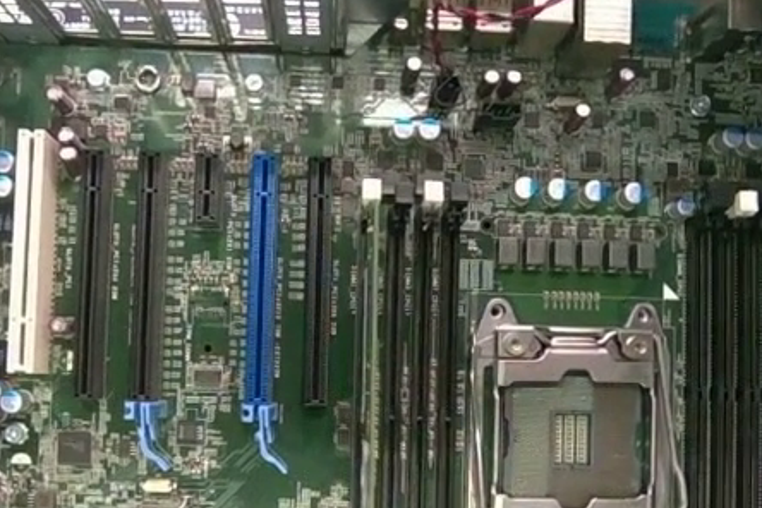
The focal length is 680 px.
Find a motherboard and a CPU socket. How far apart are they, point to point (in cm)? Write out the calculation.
Motherboard: at (421, 320), depth ≈ 25.1 cm
CPU socket: at (574, 453), depth ≈ 25.0 cm
Difference across the image ≈ 7.5 cm
Depth difference = 25.1 - 25.0 = 0.1 cm
Straight-line distance = sqrt(difference across the image^2 + depth difference^2) = sqrt(7.5^2 + 0.1^2) = 7.5 cm
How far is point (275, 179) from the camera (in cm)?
24.5
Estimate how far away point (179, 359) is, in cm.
24.9
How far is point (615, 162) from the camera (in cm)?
25.7
